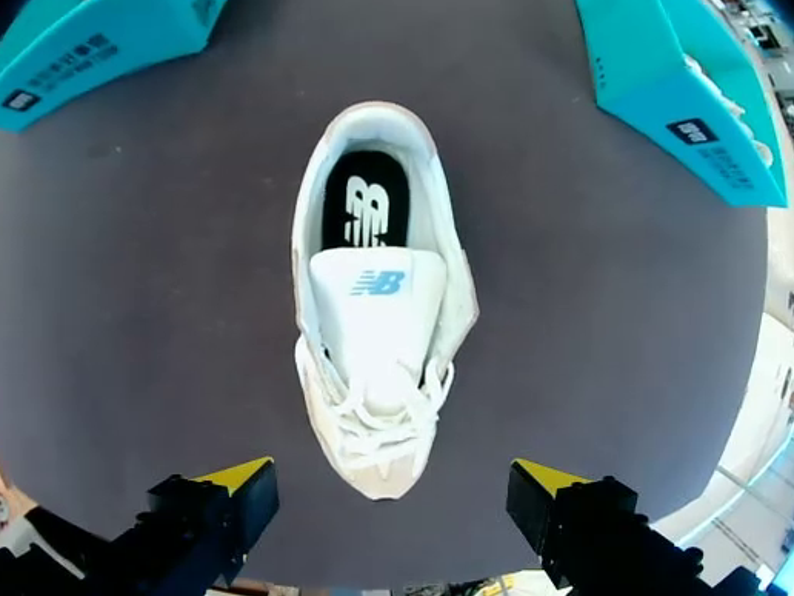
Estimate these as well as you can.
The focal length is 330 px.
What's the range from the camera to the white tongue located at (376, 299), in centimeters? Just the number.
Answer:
16.5
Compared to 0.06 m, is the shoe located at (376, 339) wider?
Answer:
Yep.
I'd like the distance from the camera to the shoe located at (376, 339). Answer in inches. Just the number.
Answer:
6.9
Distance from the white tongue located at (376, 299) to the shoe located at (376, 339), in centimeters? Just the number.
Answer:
2.3
